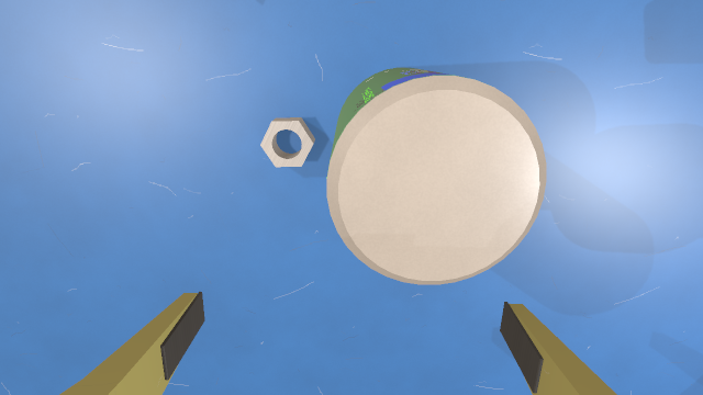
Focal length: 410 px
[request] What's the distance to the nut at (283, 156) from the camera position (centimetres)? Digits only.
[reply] 23.3
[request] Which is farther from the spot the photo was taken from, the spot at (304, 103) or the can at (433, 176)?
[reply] spot at (304, 103)
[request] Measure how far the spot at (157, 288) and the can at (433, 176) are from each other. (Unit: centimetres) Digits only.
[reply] 21.9
